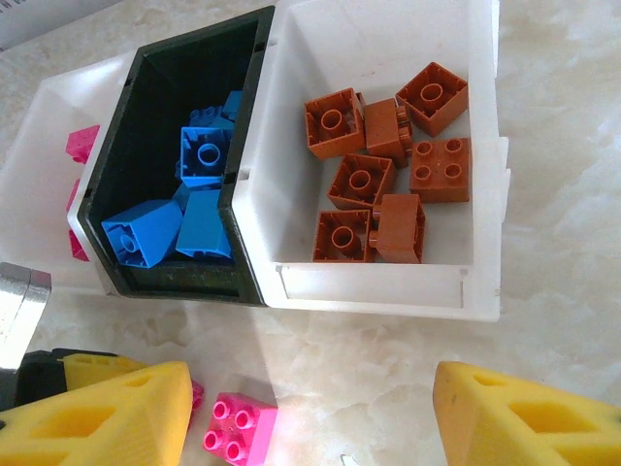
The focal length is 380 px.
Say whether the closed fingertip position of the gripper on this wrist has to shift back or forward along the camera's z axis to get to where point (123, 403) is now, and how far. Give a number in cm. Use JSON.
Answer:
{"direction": "back", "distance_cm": 2.4}

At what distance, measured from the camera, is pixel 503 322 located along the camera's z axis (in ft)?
0.64

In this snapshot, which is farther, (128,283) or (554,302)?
(128,283)

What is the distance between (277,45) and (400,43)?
0.08 m

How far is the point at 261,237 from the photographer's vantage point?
0.20 m

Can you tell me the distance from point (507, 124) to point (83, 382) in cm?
30.2

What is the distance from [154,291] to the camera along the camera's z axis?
254 mm

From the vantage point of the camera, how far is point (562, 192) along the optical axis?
204 mm

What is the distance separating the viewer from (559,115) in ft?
0.72

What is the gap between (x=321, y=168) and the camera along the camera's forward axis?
26.7cm

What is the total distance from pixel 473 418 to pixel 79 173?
39.1 cm

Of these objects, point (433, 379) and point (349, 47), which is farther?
point (349, 47)

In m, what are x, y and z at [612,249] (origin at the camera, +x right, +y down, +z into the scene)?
(0.148, 0.006, 0.186)

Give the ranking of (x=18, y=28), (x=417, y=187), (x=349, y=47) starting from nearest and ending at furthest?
(x=417, y=187)
(x=349, y=47)
(x=18, y=28)

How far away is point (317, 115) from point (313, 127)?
0.01m

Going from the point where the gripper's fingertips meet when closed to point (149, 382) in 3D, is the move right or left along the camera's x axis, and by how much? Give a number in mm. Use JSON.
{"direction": "left", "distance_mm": 34}

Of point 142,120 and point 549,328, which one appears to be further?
point 142,120

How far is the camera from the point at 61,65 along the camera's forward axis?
1.700 feet

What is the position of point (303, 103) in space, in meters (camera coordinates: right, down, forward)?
(-0.005, -0.086, 0.244)

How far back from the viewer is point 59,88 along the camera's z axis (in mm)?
332

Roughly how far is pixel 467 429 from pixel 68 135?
0.40 meters

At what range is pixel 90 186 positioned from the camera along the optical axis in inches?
9.70

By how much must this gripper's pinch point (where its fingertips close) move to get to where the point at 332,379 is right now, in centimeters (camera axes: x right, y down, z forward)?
(1.2, 4.6, 12.5)

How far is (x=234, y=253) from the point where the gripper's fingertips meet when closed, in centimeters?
12.4

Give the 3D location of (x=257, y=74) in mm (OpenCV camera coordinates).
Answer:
(-31, -94, 219)

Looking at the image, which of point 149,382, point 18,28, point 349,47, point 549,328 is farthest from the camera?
point 18,28

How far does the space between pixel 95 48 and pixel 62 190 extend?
0.26 metres
